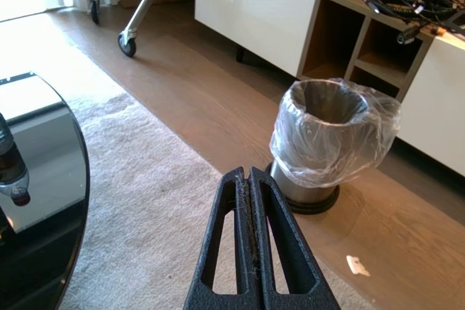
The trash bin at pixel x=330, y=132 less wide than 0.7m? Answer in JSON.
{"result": true}
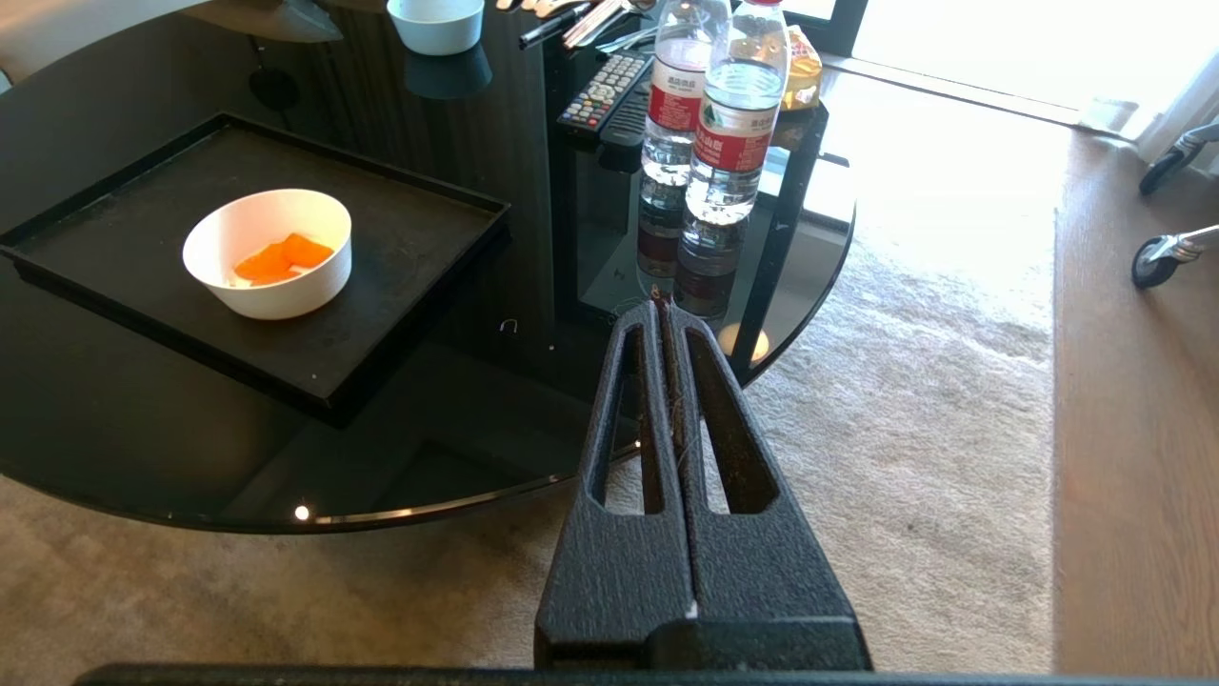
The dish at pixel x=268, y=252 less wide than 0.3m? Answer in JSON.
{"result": true}
